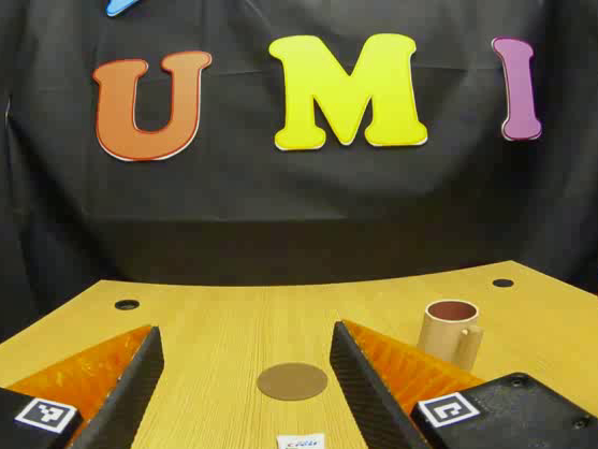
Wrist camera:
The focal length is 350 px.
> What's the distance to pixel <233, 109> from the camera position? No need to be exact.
About 71 centimetres.
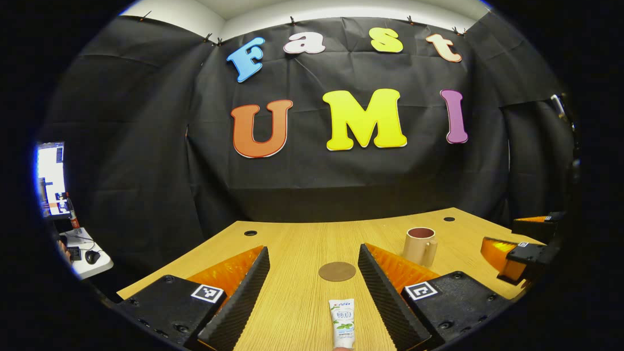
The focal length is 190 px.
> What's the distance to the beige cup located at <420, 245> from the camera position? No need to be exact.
About 33 centimetres.
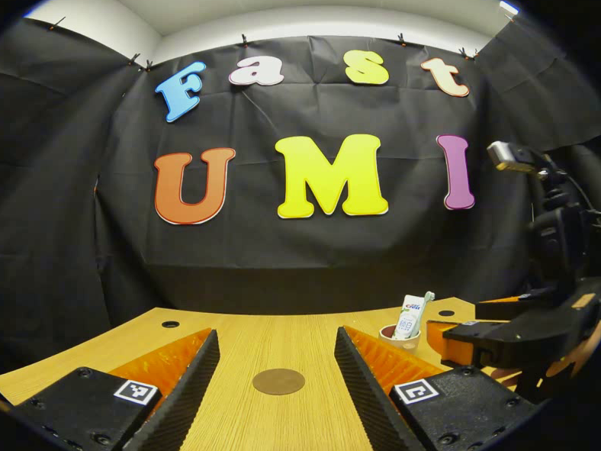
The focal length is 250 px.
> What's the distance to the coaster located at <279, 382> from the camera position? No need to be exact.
About 35 centimetres.
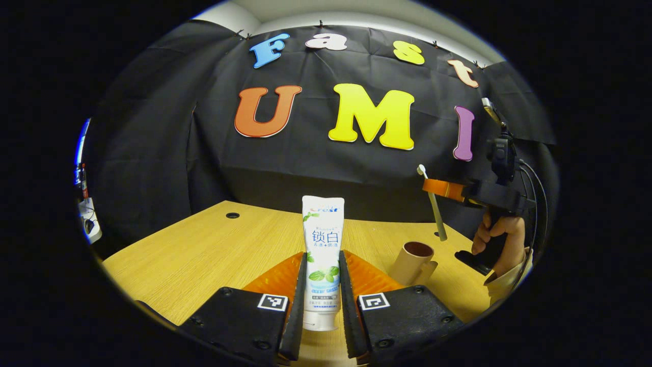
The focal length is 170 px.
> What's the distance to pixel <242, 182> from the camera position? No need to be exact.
About 65 centimetres.
